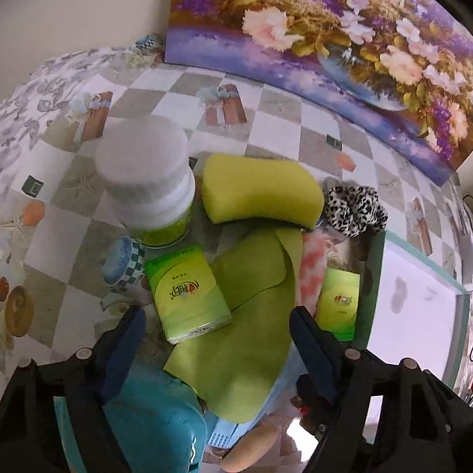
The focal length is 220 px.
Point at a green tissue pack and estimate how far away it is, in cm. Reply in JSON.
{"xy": [190, 293], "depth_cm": 14.9}
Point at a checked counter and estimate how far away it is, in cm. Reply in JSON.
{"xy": [275, 120], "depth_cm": 24.4}
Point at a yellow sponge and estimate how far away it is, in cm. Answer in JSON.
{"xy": [261, 191], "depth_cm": 16.1}
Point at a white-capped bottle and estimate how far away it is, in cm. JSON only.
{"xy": [148, 182], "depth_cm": 9.5}
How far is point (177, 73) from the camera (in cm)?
25.8
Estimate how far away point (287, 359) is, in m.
0.116
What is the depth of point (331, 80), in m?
0.228
